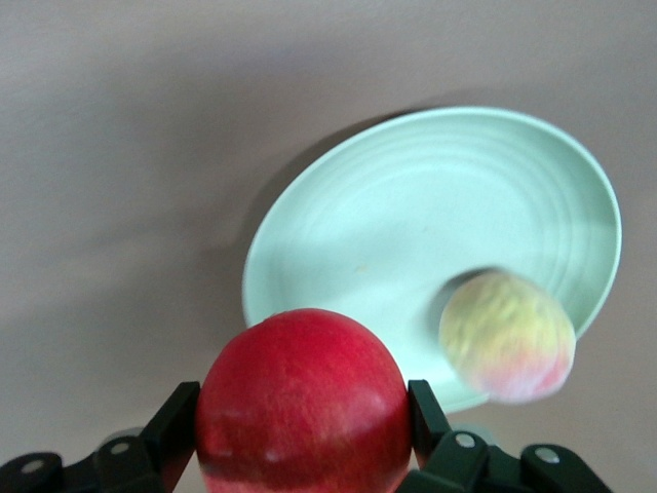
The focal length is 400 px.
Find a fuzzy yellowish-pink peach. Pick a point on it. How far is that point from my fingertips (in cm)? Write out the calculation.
Where the fingertips would meet: pixel (304, 392), depth: about 16.4 cm
Fuzzy yellowish-pink peach: pixel (506, 335), depth: about 22.7 cm
Ahead = object depth - fingertip depth = 22.7 - 16.4 = 6.3 cm
Right of the fingertips: about 11.1 cm
Down from the fingertips: about -1.0 cm
Straight-line distance = sqrt(ahead^2 + right^2 + down^2) = sqrt(6.3^2 + 11.1^2 + (-1.0)^2) = 12.8 cm
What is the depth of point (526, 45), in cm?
19.7
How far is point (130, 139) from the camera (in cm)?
20.8
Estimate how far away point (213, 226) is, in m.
0.237
